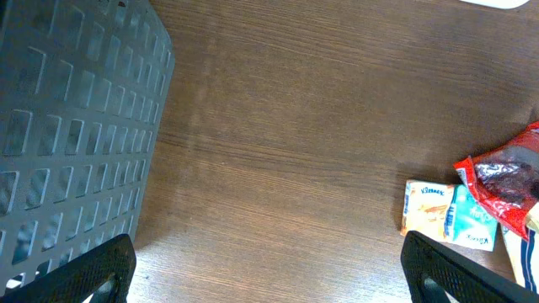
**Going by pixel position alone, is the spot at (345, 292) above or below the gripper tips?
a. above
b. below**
b.

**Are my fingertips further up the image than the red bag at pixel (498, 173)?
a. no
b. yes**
a.

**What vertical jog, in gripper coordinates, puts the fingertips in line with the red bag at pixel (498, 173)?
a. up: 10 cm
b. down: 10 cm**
b.

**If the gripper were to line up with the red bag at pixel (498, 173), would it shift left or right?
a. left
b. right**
b.

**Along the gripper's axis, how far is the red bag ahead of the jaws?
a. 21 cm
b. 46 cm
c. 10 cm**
a.

